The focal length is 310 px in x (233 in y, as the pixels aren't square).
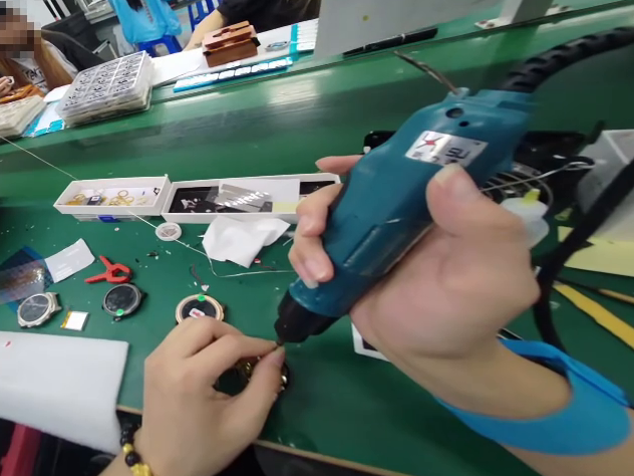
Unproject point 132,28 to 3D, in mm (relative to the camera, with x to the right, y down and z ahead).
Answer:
(-1066, -1939, 1678)

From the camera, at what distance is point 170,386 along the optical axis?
219 mm

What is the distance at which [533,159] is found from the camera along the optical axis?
1.078ft

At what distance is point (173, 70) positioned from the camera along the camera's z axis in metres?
0.72

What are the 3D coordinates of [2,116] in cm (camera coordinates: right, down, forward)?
(-81.1, -44.3, 56.5)

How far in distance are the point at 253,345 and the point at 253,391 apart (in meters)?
0.04

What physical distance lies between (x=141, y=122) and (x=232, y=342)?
0.66 m

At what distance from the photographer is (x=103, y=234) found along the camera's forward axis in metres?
0.38

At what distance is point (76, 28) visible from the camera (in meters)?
1.49

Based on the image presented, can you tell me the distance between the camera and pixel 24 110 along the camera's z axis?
58.7 cm

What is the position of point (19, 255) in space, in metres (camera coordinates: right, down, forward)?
(-0.400, 0.057, 0.349)

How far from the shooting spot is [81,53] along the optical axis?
2.591 feet

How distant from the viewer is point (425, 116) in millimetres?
172

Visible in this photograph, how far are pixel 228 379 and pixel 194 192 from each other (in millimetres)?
281

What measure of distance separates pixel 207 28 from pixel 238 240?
3.205ft

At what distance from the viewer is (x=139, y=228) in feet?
1.28

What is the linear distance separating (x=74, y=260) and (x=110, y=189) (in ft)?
0.51
